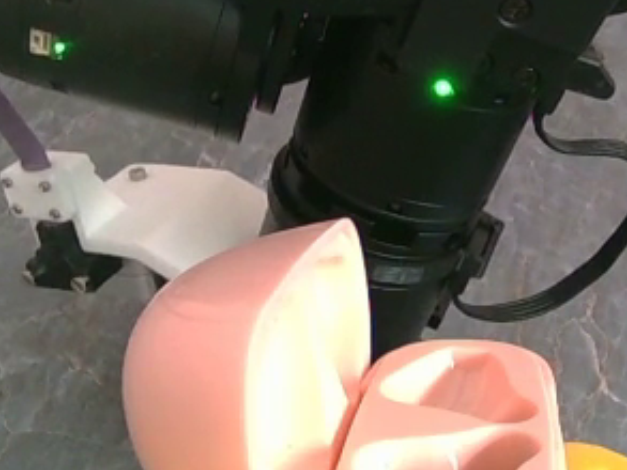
Operator: Which is closer to where the photo was taken from, point [529, 13] or the pink charging case at [446, 468]?
Robot: The pink charging case at [446, 468]
Operator: I'd like the distance from the camera to point [508, 394]. (in millimetres) No need to be exact.
Robot: ~82 millimeters
Operator: Need depth of point [345, 52] from the camera. (in millimetres) No need to be exact.
Robot: ~194 millimeters
Operator: Work out which of point [26, 28] and point [225, 280] is closer to the camera.
Robot: Point [225, 280]
Operator: Point [255, 265] is how far from the camera? (in millimetres) No need to be exact.
Robot: ~80 millimeters
